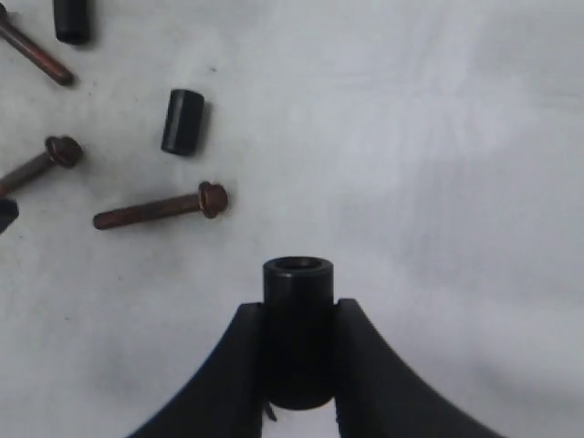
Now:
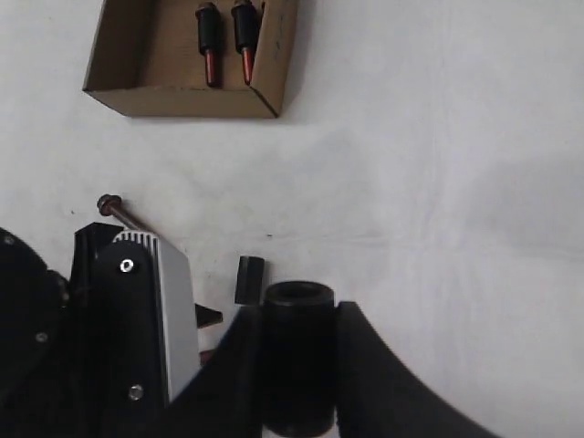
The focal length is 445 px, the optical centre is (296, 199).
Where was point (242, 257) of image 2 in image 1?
[174, 92]
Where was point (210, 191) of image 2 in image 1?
[132, 4]
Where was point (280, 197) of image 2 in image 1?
[231, 18]
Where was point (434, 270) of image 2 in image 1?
[427, 121]
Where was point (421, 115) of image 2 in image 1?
out of view
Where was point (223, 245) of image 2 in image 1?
[148, 79]
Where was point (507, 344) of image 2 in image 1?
[507, 211]
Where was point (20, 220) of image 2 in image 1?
out of view
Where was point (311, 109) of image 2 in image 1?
out of view
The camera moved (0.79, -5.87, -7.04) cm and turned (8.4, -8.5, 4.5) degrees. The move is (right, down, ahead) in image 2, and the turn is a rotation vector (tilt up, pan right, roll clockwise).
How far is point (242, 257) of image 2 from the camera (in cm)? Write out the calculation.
In image 1: (174, 92)
Lens distortion: small
Without the rotation = (174, 92) rotated by (-8.4, 8.5, -4.5) degrees = (240, 168)
Shift in y = 168 - 257 = -89 px
Pixels from centre = 168 - 199 = -31 px
Depth = (focal length * move down - pixels from centre * move ahead) / shift = (445 * (-5.87) - (-31) * (-7.04)) / (-89) = (-2612.15 - 218.24) / (-89) = -2830.39 / (-89) = 31.8 cm
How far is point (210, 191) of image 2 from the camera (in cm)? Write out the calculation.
In image 1: (132, 4)
Lens distortion: small
Without the rotation = (132, 4) rotated by (-8.4, 8.5, -4.5) degrees = (199, 94)
Shift in y = 94 - 191 = -97 px
Pixels from centre = 94 - 199 = -105 px
Depth = (focal length * move down - pixels from centre * move ahead) / shift = (445 * (-5.87) - (-105) * (-7.04)) / (-97) = (-2612.15 - 739.2) / (-97) = -3351.35 / (-97) = 34.5 cm
